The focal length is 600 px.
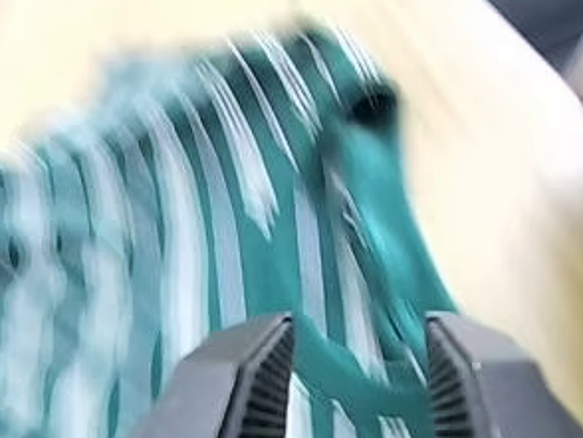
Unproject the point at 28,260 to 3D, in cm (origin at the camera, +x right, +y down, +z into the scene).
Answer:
(-11.2, 1.9, 26.9)

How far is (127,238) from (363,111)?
4.44 inches

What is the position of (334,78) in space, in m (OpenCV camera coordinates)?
(0.020, -0.063, 0.273)

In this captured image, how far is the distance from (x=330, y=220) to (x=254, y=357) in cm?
15.0

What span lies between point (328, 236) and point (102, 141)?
0.140 meters

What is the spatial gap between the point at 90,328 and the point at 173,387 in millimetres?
173

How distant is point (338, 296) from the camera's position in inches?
7.95

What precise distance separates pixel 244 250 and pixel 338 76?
0.095 m

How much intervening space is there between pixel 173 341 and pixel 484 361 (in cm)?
15.8

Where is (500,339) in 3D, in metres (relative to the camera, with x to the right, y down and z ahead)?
(0.028, 0.016, 0.078)

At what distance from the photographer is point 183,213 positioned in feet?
0.841

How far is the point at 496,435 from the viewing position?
2.40 inches

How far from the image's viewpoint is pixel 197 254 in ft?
0.781

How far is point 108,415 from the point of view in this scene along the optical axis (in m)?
0.204

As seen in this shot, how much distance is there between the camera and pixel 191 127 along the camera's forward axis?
0.287 meters

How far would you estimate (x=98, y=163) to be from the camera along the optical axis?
0.295 m

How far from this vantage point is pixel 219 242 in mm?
238

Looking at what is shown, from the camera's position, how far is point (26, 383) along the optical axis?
22.5 cm
